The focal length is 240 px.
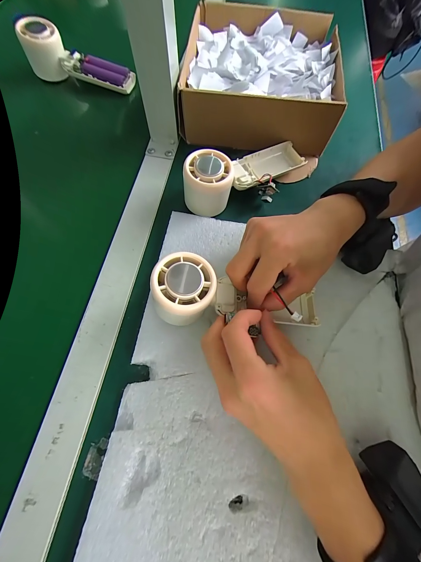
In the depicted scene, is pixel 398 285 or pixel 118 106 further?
pixel 118 106

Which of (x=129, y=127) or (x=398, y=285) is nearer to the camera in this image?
(x=398, y=285)

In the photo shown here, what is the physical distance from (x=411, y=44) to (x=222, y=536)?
1550mm

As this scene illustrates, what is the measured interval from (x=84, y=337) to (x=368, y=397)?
28.0 centimetres

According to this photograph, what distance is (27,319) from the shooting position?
587 mm

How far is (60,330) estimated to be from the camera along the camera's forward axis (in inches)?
24.54

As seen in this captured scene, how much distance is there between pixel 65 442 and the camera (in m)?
0.21

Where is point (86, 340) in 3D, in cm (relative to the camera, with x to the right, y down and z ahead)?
(-12.6, 6.0, 23.9)

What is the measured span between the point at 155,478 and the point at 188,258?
0.612 feet

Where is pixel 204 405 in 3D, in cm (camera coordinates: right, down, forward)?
(-0.6, 11.4, 21.6)

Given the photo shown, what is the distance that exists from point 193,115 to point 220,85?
2.27 inches

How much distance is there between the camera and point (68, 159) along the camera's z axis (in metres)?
0.49

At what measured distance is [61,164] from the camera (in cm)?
49.7

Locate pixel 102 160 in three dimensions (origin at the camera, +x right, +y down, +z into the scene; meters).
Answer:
(-0.229, -0.256, 0.500)

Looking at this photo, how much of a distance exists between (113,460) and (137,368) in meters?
0.07

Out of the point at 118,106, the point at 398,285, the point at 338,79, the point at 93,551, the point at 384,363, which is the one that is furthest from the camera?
the point at 118,106

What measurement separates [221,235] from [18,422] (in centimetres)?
59.3

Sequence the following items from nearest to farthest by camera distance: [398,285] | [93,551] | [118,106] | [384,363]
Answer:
[93,551], [384,363], [398,285], [118,106]

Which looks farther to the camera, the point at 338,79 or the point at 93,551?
the point at 338,79

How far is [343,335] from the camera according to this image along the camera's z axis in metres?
0.24

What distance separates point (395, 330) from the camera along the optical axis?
0.787 ft

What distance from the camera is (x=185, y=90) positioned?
274 mm

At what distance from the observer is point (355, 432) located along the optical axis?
0.694ft
